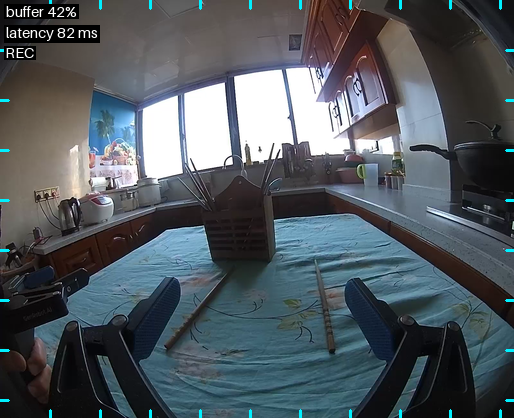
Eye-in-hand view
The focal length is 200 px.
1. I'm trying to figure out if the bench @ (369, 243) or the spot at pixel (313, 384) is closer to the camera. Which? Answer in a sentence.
The nearer one is the spot at pixel (313, 384).
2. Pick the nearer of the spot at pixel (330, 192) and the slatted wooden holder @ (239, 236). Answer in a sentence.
The slatted wooden holder @ (239, 236) is closest.
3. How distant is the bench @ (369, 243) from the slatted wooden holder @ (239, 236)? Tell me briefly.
Close to 30 cm.
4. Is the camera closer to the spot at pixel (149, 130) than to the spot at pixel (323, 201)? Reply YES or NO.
NO
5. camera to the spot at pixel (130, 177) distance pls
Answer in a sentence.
The spot at pixel (130, 177) sits about 203 cm away.
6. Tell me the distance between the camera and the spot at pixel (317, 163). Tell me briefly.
174 cm from the camera.
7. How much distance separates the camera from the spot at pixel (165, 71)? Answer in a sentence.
It's roughly 155 cm from the lens.
